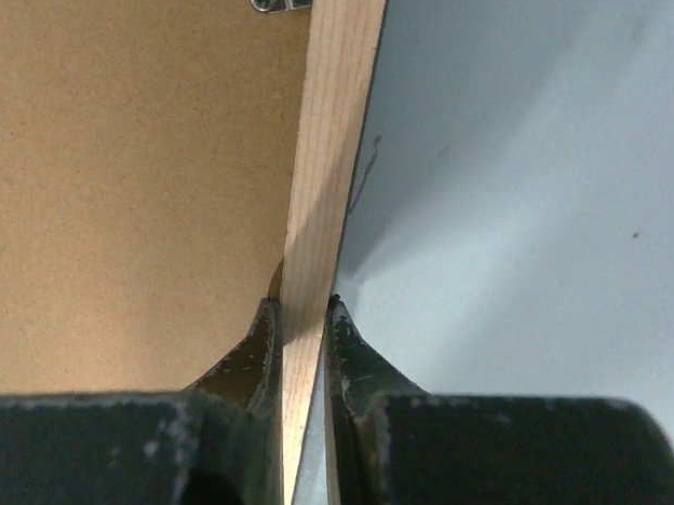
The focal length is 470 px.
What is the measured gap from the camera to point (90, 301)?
160 mm

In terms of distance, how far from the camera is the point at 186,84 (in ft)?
0.416

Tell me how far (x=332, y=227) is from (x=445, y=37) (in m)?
0.056

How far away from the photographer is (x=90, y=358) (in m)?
0.172

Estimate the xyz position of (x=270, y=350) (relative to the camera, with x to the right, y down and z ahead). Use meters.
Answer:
(-0.015, 0.021, 0.101)

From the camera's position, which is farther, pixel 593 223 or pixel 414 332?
pixel 414 332

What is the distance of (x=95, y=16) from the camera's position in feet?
0.391

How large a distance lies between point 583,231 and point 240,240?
0.342 ft

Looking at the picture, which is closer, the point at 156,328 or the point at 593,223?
the point at 593,223

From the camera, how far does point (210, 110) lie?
130 millimetres

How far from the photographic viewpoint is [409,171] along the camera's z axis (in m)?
0.138

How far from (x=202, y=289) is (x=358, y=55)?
95mm

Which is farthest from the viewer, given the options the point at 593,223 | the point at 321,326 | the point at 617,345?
the point at 617,345

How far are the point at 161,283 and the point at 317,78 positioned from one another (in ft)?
0.301

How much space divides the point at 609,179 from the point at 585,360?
6.6cm

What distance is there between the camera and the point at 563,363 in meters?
0.166

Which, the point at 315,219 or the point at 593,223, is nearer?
the point at 315,219

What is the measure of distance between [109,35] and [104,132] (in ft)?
0.088

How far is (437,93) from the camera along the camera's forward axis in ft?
0.414

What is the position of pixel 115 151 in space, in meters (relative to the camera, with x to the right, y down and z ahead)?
(-0.067, -0.030, 0.135)

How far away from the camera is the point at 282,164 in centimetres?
13.7

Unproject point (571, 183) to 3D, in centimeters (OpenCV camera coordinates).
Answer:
(6.6, -1.9, 13.4)

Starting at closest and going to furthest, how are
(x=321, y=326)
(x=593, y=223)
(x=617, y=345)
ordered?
1. (x=321, y=326)
2. (x=593, y=223)
3. (x=617, y=345)
